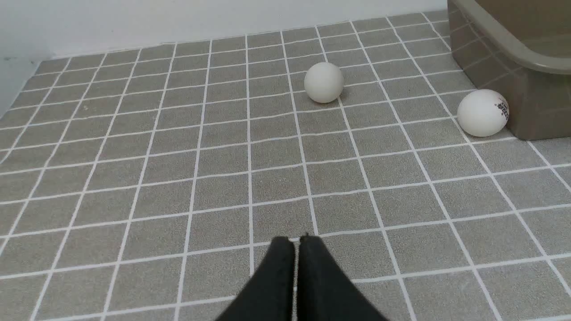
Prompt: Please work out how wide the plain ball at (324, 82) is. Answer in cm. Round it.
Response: 4 centimeters

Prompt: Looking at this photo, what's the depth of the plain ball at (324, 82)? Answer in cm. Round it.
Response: 39 centimeters

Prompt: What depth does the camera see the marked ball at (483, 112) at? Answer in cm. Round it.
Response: 33 centimeters

